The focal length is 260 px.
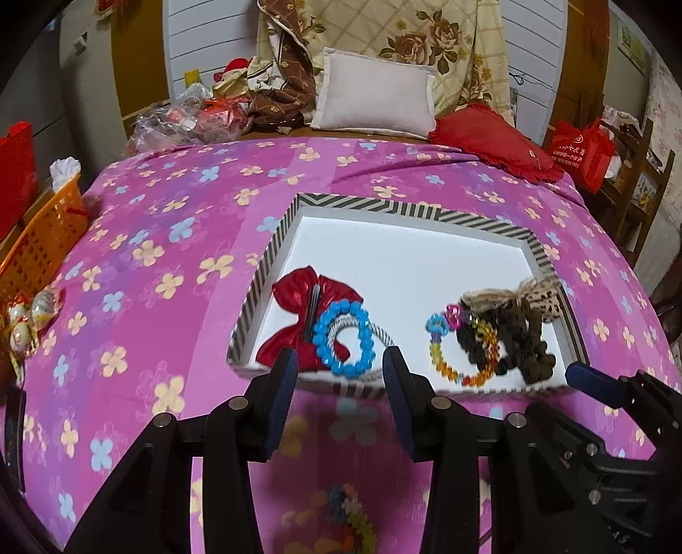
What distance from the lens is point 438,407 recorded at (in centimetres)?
7.4

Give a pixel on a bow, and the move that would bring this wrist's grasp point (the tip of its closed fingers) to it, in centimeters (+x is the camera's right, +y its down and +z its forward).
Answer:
(299, 294), offset (-3.8, -2.7, 10.2)

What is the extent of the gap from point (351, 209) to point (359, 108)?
582 mm

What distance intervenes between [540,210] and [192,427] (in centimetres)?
61.0

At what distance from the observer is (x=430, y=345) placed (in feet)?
0.701

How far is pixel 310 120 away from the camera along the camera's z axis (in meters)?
0.714

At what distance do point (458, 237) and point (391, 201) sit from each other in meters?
0.102

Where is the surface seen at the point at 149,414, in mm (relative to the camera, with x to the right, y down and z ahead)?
(-166, 110, 161)

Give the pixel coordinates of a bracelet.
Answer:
(341,341)

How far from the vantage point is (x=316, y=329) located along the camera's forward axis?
20.4cm

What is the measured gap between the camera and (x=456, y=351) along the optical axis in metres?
0.214

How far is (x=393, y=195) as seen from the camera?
384 mm

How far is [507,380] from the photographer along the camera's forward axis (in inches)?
7.55

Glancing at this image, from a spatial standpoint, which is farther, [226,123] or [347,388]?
[226,123]

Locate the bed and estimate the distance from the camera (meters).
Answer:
[171,239], 0.291 meters

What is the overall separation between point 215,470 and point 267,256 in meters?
0.207

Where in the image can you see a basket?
[39,239]

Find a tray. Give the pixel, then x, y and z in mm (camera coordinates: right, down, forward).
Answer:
(273, 252), at (-67, -34, 250)

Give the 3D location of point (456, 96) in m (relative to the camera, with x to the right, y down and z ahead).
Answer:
(0.419, -0.692, 0.705)

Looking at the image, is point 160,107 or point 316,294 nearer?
point 316,294

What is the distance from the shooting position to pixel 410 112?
2.222 feet

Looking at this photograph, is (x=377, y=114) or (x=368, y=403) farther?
(x=377, y=114)
